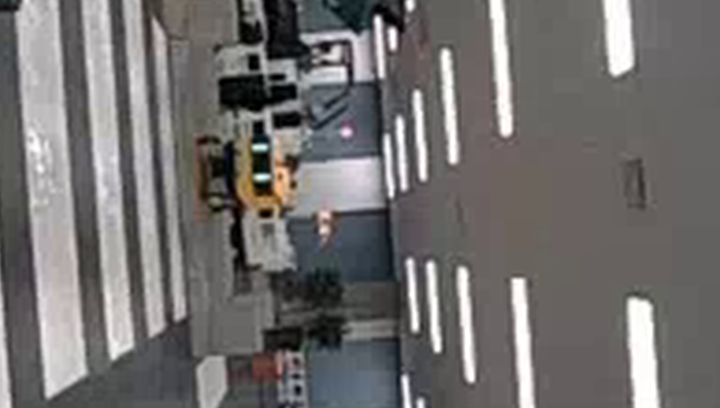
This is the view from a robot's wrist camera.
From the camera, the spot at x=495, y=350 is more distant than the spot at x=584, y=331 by 2.27 m.
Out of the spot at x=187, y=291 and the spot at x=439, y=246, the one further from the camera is the spot at x=439, y=246.
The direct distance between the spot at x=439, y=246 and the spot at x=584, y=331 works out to 4.83 m.
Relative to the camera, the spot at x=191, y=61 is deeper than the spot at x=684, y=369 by 3.58 m.
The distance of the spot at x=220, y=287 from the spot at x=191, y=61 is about 2.09 m.
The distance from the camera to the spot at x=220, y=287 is 7.46 m.
